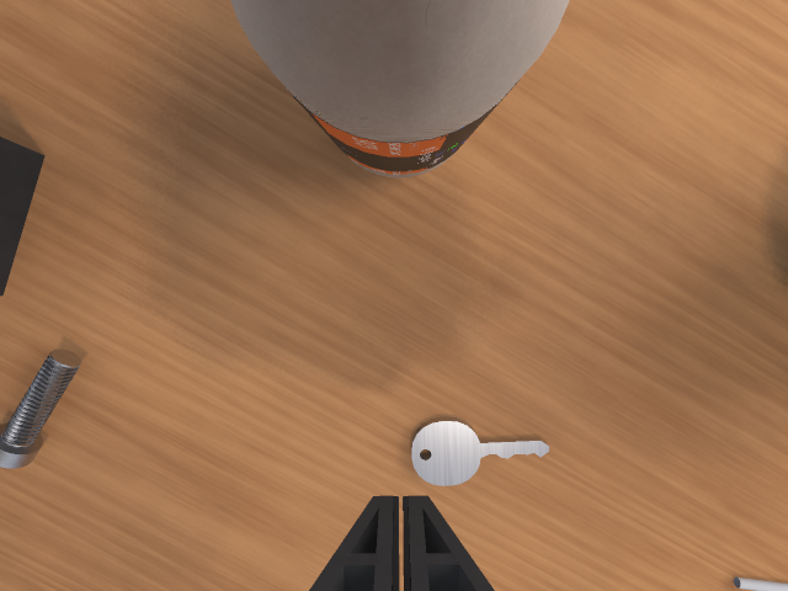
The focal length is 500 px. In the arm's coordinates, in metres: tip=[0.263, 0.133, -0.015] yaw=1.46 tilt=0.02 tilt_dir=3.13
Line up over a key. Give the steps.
Key: pixel (461, 450)
Where the gripper would land: (400, 414)
Offset right in the picture: about 0.021 m
Offset up in the picture: about -0.011 m
Picture right, in the arm's axes = (cos(yaw), sin(yaw)) = (cos(1.46), sin(1.46)) = (0.111, 0.994)
Picture up, in the arm's axes = (-sin(yaw), cos(yaw)) = (-0.994, 0.111)
Move = offset right * picture right + offset up * picture up = 0.021 * (0.111, 0.994) + (-0.011) * (-0.994, 0.111) = (0.013, 0.020) m
Target = tip + move = (0.263, 0.133) + (0.013, 0.020) = (0.276, 0.153) m
Distance to move = sqrt(0.013^2 + 0.020^2) = 0.024 m
Lined up before the move (within 0.02 m)? 0.024 >= 0.02, so no
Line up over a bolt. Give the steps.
Bolt: pixel (36, 409)
Where the gripper would land: (400, 414)
Offset right in the picture: about -0.119 m
Offset up in the picture: about 0.008 m
Picture right, in the arm's axes = (cos(yaw), sin(yaw)) = (cos(1.46), sin(1.46)) = (0.111, 0.994)
Picture up, in the arm's axes = (-sin(yaw), cos(yaw)) = (-0.994, 0.111)
Move = offset right * picture right + offset up * picture up = -0.119 * (0.111, 0.994) + 0.008 * (-0.994, 0.111) = (-0.021, -0.117) m
Target = tip + move = (0.263, 0.133) + (-0.021, -0.117) = (0.242, 0.016) m
Distance to move = sqrt((-0.021)^2 + (-0.117)^2) = 0.119 m
Lined up before the move (within 0.02 m)? 0.119 >= 0.02, so no
